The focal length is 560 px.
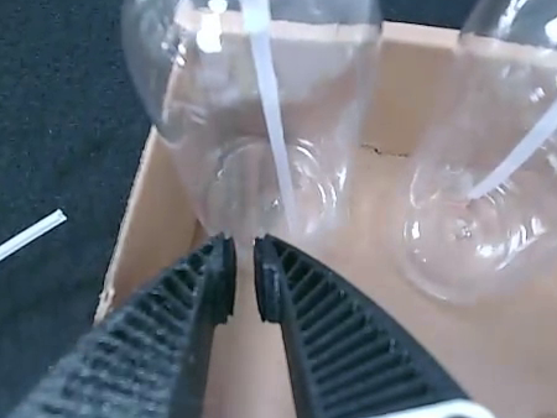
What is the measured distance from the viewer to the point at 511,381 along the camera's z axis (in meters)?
0.16

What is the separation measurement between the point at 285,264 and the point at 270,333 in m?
0.05

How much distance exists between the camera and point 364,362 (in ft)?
0.31

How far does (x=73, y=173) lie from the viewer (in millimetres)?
186

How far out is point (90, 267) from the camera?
0.574 feet

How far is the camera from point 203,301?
11.1 cm

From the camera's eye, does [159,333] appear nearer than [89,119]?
Yes

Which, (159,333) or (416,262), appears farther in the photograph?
(416,262)

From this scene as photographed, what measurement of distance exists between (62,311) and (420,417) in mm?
124

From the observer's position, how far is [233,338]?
164 millimetres

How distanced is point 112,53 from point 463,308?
0.15 m

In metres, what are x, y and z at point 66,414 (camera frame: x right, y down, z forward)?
(-0.030, 0.029, 0.083)

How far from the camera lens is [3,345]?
0.17 meters

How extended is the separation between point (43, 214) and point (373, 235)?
0.10m

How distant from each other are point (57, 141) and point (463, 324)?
0.14 meters

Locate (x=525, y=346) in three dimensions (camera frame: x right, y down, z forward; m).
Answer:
(0.071, 0.039, 0.163)

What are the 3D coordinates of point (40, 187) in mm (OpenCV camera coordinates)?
(-77, -7, 185)

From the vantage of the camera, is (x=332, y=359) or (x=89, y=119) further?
(x=89, y=119)

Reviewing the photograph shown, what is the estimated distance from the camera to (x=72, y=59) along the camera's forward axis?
7.95 inches

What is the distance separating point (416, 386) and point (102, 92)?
0.501 ft

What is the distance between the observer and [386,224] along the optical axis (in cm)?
18.0
